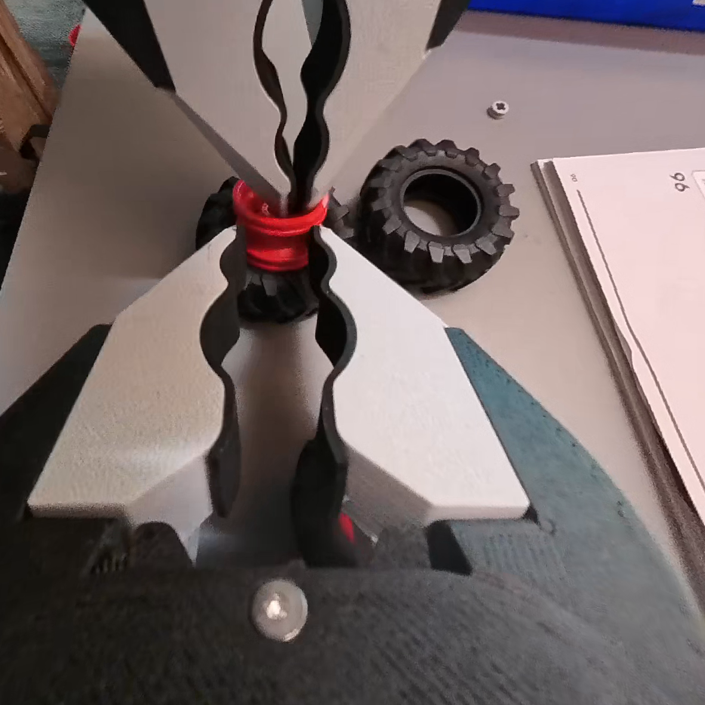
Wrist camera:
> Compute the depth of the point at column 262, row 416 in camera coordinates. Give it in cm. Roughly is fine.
16 centimetres
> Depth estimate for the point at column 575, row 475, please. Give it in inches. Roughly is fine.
3 inches
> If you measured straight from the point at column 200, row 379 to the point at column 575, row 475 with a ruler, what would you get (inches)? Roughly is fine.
2 inches
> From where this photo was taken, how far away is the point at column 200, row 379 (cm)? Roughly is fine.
8 centimetres
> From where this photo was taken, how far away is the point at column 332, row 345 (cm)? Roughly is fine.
11 centimetres
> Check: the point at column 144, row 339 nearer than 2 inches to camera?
nope
